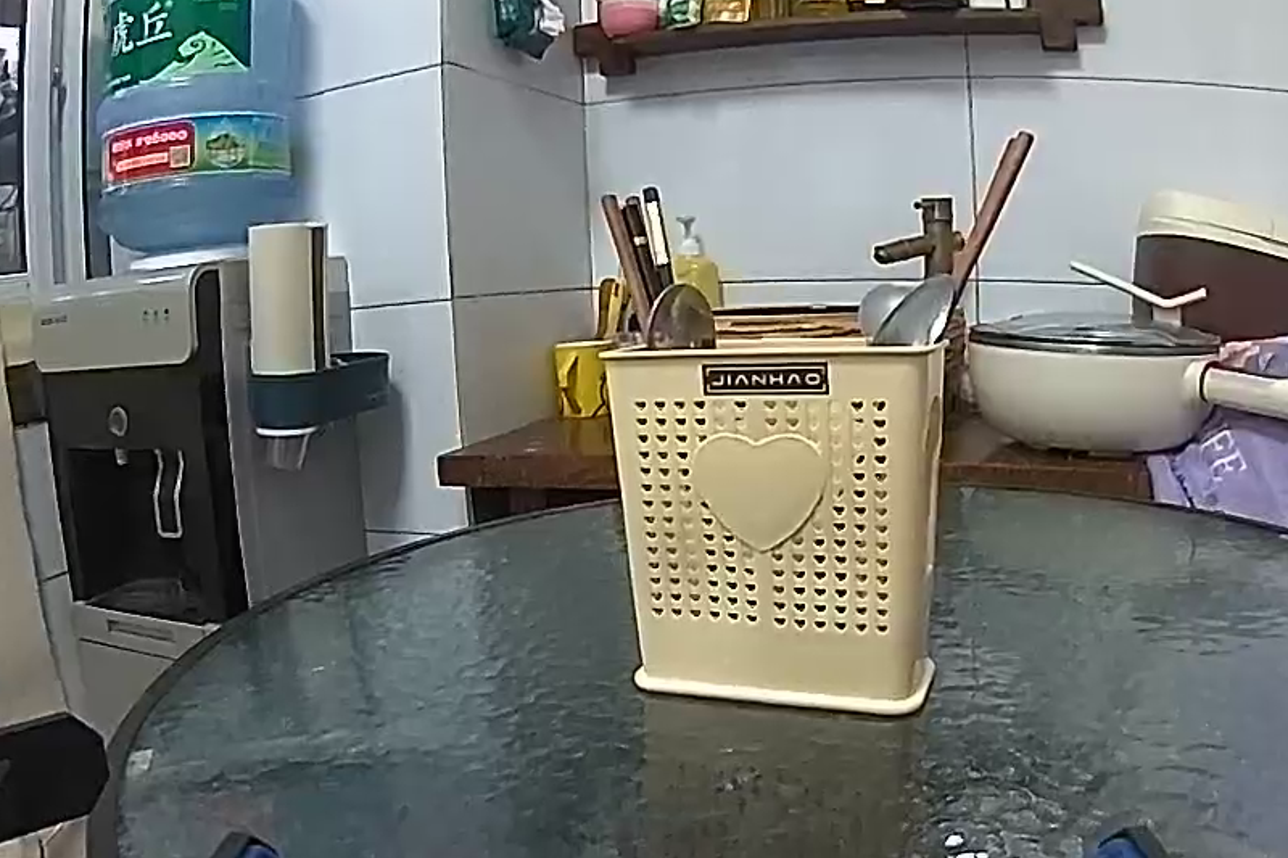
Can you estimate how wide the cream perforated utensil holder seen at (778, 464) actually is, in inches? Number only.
5.3
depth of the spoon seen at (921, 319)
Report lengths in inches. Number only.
16.1
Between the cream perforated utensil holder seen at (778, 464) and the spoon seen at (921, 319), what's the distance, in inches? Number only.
3.5
